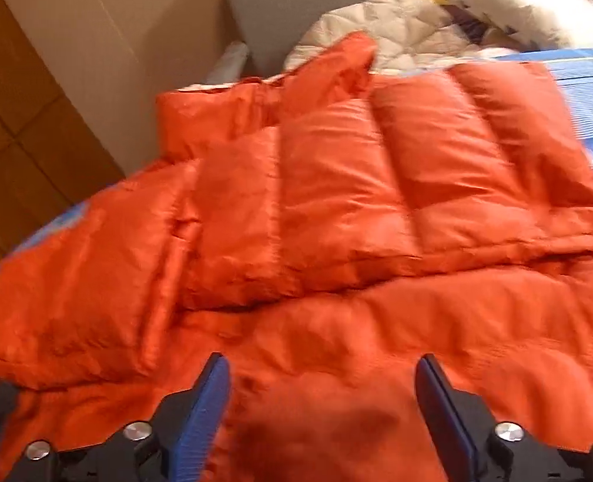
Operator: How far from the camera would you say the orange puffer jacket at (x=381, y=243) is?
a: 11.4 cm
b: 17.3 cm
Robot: b: 17.3 cm
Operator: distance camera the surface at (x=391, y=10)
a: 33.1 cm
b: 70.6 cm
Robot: b: 70.6 cm
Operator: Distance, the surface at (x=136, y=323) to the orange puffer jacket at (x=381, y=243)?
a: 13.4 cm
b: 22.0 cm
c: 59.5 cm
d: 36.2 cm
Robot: a: 13.4 cm
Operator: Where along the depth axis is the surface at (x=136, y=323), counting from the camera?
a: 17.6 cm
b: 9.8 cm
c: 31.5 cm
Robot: a: 17.6 cm
